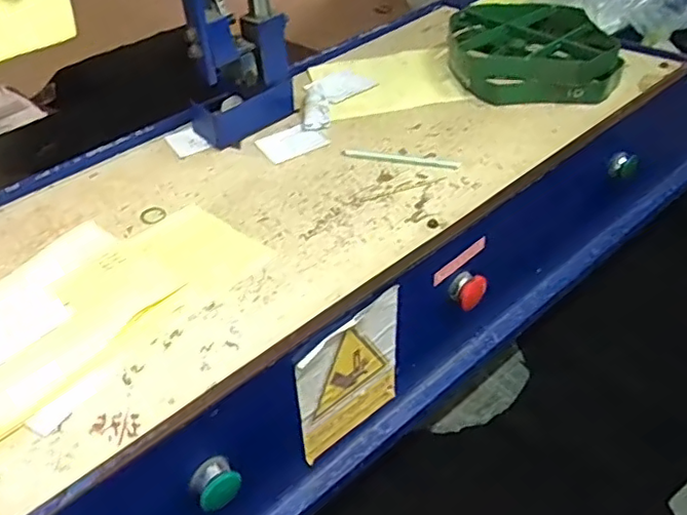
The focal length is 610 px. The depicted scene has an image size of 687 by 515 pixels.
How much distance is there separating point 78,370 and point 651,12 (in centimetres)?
100.3

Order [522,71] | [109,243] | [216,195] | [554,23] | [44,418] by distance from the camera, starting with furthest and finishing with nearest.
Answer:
[554,23] → [522,71] → [216,195] → [109,243] → [44,418]

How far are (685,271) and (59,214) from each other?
38.90 inches

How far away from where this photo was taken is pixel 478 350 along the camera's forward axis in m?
0.77

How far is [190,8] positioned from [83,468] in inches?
20.11

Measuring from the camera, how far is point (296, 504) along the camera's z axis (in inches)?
23.98

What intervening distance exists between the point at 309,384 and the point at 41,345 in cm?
24.2

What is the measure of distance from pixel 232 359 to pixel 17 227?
1.125 feet

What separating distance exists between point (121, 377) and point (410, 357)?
0.31m

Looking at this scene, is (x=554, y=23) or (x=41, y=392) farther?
(x=554, y=23)

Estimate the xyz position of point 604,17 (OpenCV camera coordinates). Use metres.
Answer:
(0.404, -0.376, 0.996)

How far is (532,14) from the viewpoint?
3.097 ft

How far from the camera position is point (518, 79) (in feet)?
2.76

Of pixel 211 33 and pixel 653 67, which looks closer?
pixel 211 33

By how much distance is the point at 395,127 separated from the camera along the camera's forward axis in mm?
811

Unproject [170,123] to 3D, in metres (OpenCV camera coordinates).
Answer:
(-0.235, -0.181, 0.806)

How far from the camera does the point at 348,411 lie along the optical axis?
629 mm

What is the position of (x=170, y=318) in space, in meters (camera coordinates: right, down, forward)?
(-0.160, 0.057, 0.550)

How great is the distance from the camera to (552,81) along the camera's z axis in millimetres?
832

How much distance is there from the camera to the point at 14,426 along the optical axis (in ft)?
1.52

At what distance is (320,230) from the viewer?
0.65 m

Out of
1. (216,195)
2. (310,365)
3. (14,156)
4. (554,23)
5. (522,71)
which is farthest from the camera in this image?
(14,156)

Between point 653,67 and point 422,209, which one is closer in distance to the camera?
point 422,209
